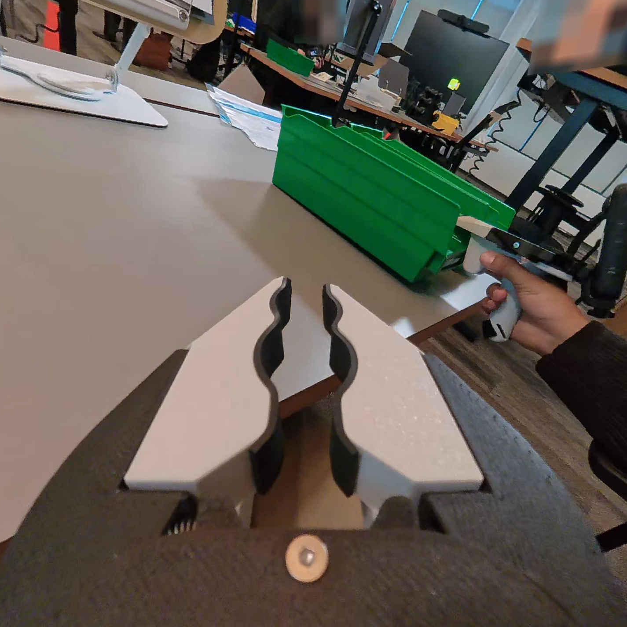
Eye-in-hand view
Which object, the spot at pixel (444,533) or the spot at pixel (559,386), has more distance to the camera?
The spot at pixel (559,386)
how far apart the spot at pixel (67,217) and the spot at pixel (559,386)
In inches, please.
19.5 inches
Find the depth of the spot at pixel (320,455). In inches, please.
10.5 inches
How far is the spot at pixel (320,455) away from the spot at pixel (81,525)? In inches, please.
8.9 inches
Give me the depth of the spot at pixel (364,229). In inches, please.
17.4 inches
